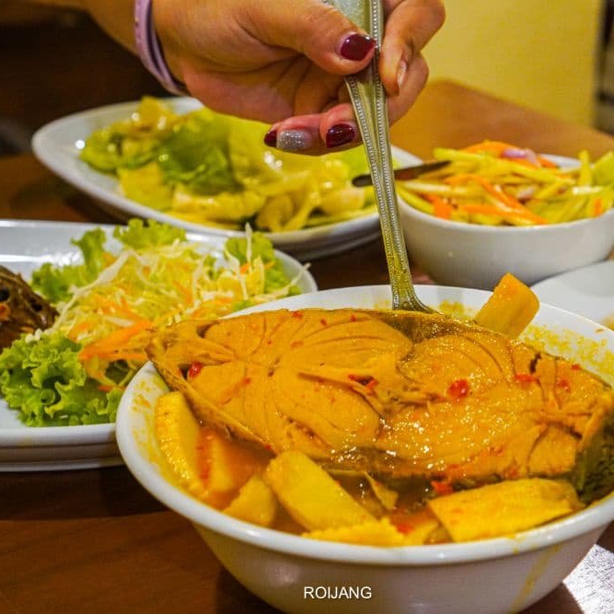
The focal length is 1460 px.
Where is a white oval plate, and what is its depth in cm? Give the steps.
Position in the image: (106, 188)
Endpoints: (31, 141), (371, 240)
Span in the image = sqrt((371 - 31)^2 + (240 - 141)^2) = 354 px
Actual span ≈ 18.5 cm
Depth = focal length * actual span / span in the image = 1460 * 18.5 / 354 = 76.3 cm
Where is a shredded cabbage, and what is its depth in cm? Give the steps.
Position in the image: (124, 314)
Endpoints: (0, 388), (257, 234)
Span in the image = sqrt((257 - 0)^2 + (388 - 234)^2) = 300 px
Actual span ≈ 12.4 cm
Depth = focal length * actual span / span in the image = 1460 * 12.4 / 300 = 60.3 cm
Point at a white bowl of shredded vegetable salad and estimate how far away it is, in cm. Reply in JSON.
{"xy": [512, 214], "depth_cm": 62.7}
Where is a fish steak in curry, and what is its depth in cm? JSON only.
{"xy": [406, 398], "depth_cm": 45.5}
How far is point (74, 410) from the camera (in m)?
0.54
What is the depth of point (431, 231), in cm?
62.1
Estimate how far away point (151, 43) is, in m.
0.70
